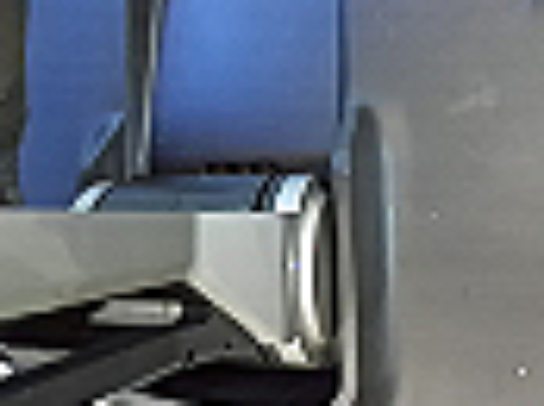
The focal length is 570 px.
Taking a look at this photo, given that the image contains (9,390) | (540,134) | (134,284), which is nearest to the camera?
(9,390)

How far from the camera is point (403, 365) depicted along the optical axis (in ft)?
1.223

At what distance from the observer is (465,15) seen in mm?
372

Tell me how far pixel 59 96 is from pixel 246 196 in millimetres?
243

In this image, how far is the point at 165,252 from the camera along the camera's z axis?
0.241 metres

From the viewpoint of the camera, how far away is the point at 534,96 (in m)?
0.355

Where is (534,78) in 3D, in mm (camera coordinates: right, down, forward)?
(169, -81, 355)

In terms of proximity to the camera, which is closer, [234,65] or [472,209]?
[472,209]

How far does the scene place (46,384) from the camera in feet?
0.643

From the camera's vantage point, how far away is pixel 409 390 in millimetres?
370

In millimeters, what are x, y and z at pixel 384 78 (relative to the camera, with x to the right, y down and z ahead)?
(79, -88, 390)

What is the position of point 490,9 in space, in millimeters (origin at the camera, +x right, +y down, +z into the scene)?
(146, -129, 366)

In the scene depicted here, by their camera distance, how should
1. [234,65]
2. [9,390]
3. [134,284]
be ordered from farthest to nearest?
1. [234,65]
2. [134,284]
3. [9,390]

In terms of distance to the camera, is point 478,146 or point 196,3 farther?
point 196,3

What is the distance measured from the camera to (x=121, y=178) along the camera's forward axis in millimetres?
465

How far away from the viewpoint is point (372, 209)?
1.250 ft

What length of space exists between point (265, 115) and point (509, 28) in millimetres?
192

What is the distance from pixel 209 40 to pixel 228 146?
9.7 cm

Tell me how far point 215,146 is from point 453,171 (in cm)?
19.3

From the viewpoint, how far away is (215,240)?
0.926 feet

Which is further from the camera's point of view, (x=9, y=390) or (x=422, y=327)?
(x=422, y=327)

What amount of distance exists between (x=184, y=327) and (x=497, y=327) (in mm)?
204

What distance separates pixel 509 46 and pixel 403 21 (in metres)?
0.073
